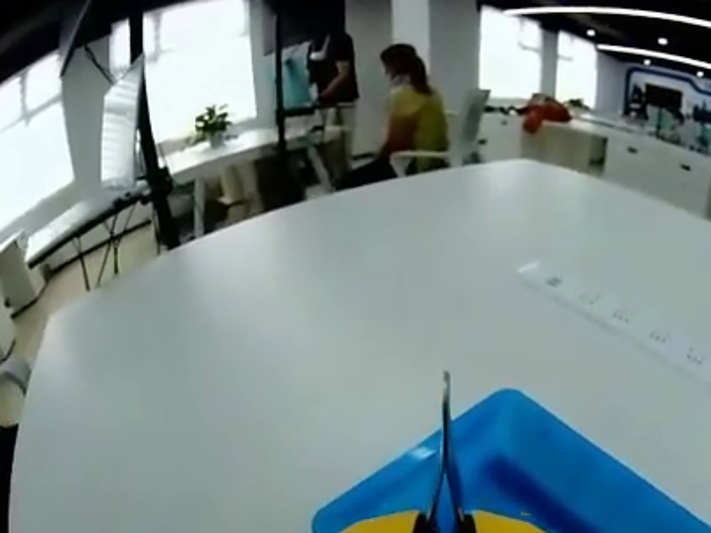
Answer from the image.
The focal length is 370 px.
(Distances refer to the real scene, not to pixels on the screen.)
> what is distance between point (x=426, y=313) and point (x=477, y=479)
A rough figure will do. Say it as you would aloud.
Seventeen centimetres.
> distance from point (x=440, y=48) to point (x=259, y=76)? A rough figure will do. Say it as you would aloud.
Two hundred ten centimetres.
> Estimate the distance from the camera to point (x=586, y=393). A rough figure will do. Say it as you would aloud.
Twenty-two centimetres.
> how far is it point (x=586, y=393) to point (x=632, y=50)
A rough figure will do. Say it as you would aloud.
Six hundred ninety-nine centimetres.
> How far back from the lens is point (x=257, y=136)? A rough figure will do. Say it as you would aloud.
Two hundred fifty centimetres.
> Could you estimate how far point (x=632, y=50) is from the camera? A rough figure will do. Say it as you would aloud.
Four hundred twenty centimetres.
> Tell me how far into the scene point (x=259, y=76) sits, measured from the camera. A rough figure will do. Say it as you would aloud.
Three hundred eighty-four centimetres.
